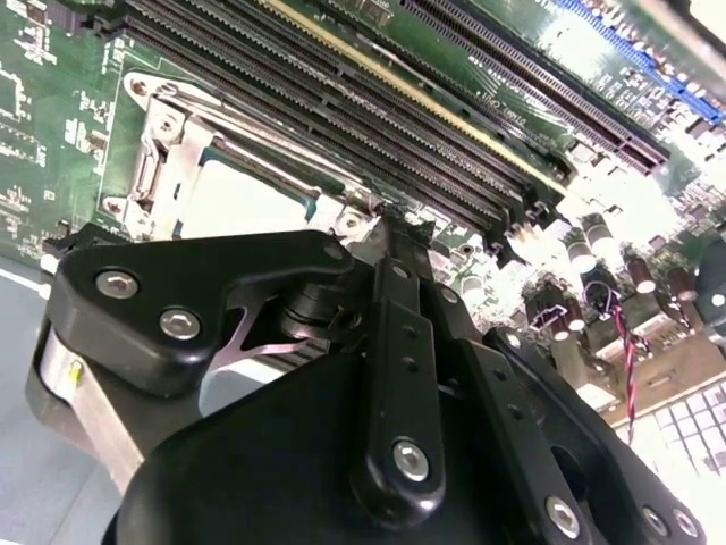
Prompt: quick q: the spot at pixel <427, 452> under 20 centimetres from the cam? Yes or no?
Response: Yes.

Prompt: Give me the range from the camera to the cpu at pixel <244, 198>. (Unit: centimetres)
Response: 15.8 centimetres.

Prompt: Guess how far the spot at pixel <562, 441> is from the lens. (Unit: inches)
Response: 3.7 inches.

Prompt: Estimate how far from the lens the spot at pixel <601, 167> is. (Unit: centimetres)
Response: 14.0 centimetres.

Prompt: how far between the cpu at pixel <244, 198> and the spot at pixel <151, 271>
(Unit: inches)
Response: 3.2 inches.

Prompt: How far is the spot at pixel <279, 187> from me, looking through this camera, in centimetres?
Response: 15.6 centimetres.

